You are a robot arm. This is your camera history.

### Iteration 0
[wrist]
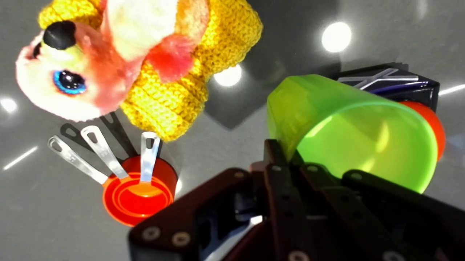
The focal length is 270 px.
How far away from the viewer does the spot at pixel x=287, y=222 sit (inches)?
about 3.3 inches

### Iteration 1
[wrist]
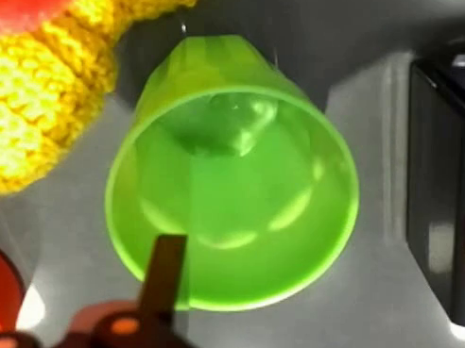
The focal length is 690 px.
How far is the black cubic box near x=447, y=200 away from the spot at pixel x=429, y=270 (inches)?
about 2.0 inches
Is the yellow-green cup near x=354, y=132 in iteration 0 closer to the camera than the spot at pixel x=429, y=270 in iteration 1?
yes
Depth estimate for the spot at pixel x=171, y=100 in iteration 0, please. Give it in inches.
about 10.3 inches
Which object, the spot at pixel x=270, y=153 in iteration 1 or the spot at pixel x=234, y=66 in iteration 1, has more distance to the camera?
the spot at pixel x=270, y=153 in iteration 1
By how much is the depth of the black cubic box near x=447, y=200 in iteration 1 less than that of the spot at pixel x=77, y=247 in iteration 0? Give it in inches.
5.2 inches
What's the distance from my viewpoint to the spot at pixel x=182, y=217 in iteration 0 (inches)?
about 3.6 inches
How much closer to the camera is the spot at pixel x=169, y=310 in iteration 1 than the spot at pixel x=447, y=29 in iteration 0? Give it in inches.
7.4 inches
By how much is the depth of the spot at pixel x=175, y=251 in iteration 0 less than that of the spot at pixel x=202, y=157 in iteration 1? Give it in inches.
9.9 inches
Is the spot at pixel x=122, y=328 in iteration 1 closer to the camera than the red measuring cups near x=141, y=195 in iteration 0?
yes
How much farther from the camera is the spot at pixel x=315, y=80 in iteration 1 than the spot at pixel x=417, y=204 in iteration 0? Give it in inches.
9.2 inches
